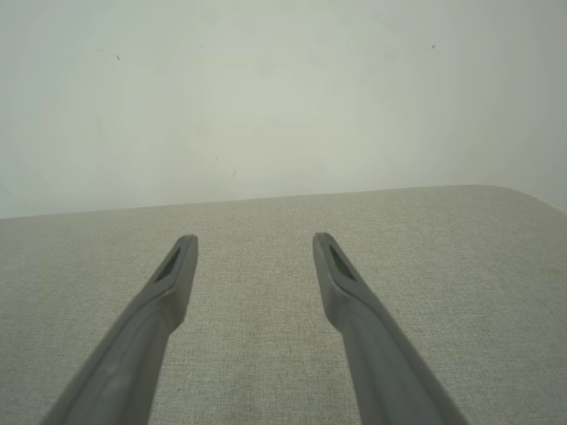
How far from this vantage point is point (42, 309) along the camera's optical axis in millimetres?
250

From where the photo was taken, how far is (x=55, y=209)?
66.0 centimetres

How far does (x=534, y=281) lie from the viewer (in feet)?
0.827

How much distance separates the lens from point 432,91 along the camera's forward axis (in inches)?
21.73

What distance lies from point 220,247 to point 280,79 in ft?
1.208

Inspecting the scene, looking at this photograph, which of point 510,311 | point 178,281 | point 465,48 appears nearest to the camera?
point 178,281

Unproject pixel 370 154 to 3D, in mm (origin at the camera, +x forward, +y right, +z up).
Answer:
(597, 174, 116)

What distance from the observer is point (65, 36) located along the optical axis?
526mm

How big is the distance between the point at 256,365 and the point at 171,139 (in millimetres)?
521

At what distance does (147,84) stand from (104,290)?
44.2 centimetres

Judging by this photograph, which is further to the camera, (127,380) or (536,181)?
(536,181)

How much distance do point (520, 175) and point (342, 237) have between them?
1.655 ft

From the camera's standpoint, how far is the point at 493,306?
0.746 ft

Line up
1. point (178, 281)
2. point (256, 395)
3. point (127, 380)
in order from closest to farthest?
point (127, 380), point (178, 281), point (256, 395)

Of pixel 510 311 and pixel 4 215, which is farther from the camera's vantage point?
pixel 4 215

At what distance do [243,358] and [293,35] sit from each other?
52.9 centimetres

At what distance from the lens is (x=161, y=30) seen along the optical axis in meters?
0.523

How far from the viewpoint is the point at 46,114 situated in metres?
0.580

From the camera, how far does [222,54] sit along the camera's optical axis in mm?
536

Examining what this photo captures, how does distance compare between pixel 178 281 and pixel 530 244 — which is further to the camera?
pixel 530 244

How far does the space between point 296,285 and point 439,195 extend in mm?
297

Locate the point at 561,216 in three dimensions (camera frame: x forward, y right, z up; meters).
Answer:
(0.365, 0.347, -0.006)

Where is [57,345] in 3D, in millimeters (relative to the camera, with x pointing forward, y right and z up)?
(215, -187, -110)
